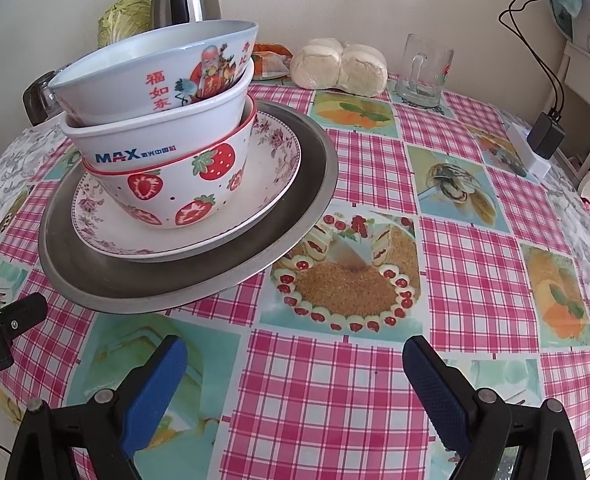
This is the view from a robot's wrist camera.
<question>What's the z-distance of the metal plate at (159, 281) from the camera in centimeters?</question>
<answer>15.7</answer>
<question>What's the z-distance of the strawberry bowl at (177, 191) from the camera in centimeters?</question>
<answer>13.4</answer>
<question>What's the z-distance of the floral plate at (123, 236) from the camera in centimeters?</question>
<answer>16.8</answer>
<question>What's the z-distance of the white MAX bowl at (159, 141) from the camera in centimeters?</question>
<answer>10.7</answer>
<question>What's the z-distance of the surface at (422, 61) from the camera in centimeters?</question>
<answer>31.2</answer>
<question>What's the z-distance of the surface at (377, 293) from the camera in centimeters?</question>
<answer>18.9</answer>
